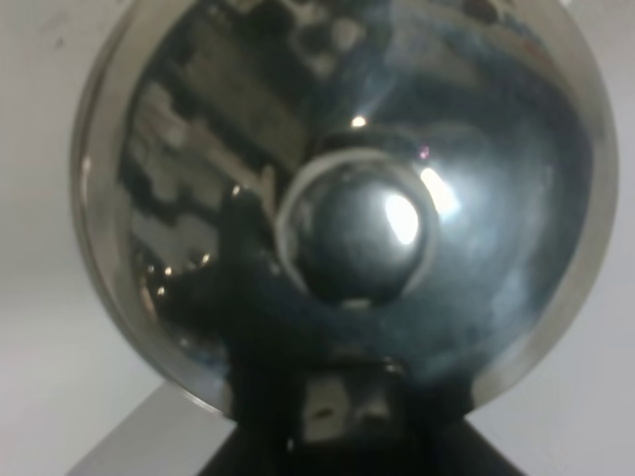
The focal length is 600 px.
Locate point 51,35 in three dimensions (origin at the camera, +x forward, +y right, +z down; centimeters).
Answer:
(18.2, -8.0, -6.1)

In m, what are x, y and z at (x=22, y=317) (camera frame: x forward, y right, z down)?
(0.257, -0.125, 0.033)

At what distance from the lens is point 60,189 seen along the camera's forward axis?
8.78 inches

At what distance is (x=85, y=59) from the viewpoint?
19.4cm

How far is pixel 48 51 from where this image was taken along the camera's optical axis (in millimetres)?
185

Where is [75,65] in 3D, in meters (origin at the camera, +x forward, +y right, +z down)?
(0.194, -0.077, -0.055)

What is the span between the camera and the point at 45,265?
245mm

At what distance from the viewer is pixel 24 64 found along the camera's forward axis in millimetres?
183

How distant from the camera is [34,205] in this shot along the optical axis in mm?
221

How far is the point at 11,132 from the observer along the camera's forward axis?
0.196m

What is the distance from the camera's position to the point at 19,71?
0.184 metres

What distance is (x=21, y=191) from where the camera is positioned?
8.39 inches
